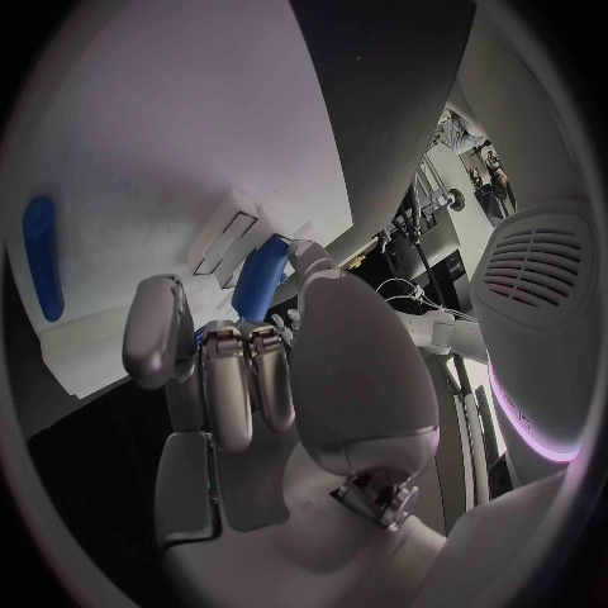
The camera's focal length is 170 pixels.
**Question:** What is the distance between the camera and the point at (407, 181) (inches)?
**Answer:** 10.4 in

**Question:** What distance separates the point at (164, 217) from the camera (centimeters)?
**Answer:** 6.7 cm

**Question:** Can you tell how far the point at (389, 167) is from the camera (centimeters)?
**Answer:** 17.8 cm

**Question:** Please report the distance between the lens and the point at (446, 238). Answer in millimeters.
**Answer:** 1068 mm

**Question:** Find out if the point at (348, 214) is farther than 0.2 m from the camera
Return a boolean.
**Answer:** true

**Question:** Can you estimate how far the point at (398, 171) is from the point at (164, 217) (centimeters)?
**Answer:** 28.7 cm

